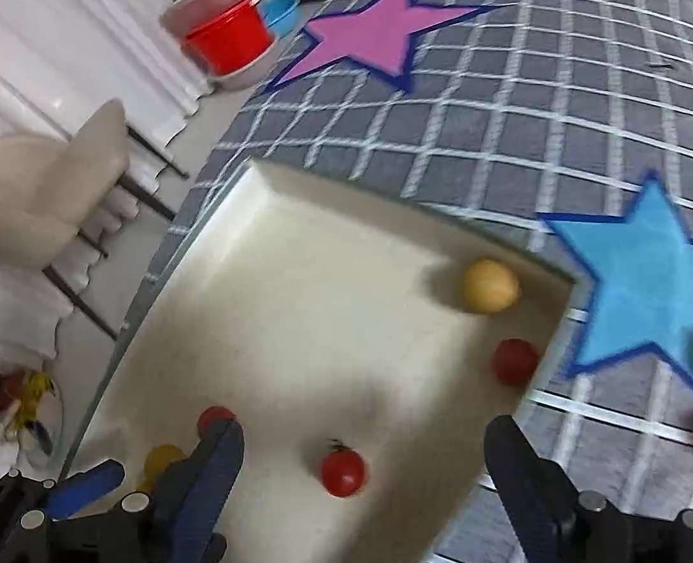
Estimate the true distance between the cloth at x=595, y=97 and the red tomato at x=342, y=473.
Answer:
Around 27.7 centimeters.
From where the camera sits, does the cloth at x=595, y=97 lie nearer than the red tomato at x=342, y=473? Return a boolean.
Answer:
False
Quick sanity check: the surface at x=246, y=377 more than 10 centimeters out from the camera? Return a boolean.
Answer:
True
